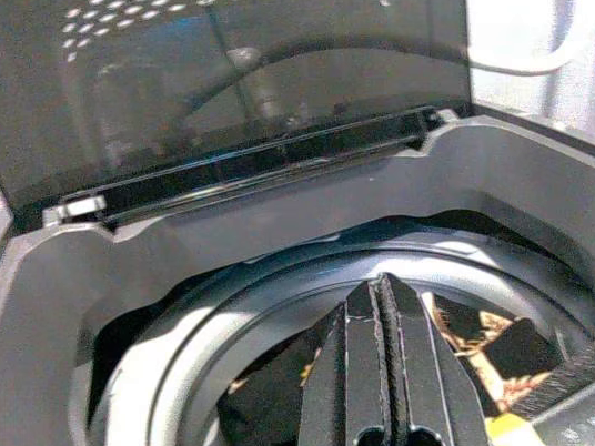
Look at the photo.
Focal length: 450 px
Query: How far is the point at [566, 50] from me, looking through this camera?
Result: about 478 millimetres
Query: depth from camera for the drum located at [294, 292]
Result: about 494 millimetres
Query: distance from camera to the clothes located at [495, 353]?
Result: about 424 millimetres
